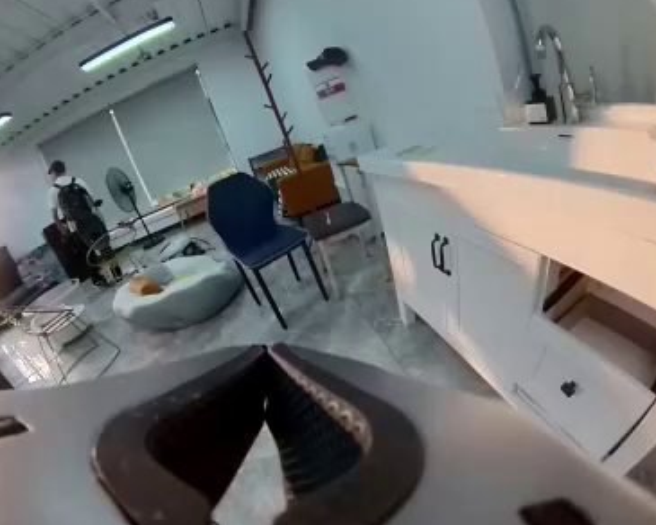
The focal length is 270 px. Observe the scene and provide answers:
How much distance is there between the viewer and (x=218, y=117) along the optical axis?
400.6cm

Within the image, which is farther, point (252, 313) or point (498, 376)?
point (252, 313)

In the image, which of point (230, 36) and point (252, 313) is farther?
point (230, 36)

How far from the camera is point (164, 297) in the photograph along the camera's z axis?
1.591m

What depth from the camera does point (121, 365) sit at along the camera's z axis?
1.528 metres

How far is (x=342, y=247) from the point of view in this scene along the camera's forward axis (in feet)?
7.203

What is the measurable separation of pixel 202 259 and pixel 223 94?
11.072ft

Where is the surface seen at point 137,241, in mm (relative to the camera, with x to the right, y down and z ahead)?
(-3445, -283, 4158)

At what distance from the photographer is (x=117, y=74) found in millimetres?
3036

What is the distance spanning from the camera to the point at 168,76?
3370mm

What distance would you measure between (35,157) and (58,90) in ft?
4.880

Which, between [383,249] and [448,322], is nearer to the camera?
[448,322]

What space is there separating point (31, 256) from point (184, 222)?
10.906ft

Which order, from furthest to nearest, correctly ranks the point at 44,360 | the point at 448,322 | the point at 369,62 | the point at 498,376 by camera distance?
the point at 44,360, the point at 369,62, the point at 448,322, the point at 498,376

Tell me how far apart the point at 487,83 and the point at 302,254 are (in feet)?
5.762

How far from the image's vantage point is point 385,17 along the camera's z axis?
1030mm

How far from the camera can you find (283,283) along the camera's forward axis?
1966 millimetres

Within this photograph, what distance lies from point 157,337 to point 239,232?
1.035m

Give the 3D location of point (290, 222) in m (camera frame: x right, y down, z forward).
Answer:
(-0.422, -0.455, 3.018)

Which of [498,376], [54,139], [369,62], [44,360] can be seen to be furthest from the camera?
[54,139]

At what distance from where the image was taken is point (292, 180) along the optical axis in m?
2.470

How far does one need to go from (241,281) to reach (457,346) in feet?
5.464

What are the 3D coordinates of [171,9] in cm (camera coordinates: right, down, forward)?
(-182.7, -312.1, 208.7)
